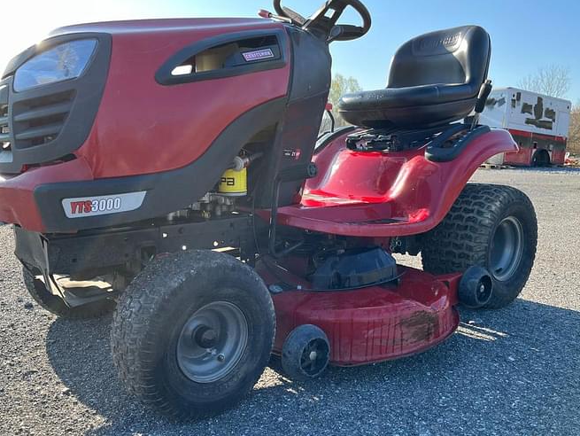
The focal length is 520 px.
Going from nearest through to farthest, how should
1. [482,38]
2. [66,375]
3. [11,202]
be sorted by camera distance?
[11,202] → [66,375] → [482,38]

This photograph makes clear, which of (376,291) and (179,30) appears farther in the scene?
(376,291)

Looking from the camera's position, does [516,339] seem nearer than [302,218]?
No

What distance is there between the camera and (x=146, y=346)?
1.93m

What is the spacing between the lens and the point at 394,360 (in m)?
2.77

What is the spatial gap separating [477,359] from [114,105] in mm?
2257

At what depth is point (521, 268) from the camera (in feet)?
12.8

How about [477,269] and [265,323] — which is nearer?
[265,323]

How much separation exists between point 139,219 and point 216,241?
53cm

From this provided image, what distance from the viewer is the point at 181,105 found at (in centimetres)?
206

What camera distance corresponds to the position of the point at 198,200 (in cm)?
227

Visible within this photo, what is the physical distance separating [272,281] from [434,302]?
89cm

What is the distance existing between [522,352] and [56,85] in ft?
8.94

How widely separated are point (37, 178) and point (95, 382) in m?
1.14

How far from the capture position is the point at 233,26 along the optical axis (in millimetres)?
2306

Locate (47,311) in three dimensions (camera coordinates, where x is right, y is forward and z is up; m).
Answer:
(-1.63, 3.45, -0.63)

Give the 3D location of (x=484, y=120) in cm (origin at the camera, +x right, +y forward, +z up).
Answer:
(774, 2097, 386)

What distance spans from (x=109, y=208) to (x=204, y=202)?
645 mm

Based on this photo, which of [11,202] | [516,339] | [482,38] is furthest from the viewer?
[482,38]

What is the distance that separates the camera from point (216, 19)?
7.85 ft

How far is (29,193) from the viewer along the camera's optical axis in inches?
71.3

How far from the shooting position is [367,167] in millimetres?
3642

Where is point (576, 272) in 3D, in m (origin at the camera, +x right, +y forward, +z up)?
(2.62, 4.84, -0.50)
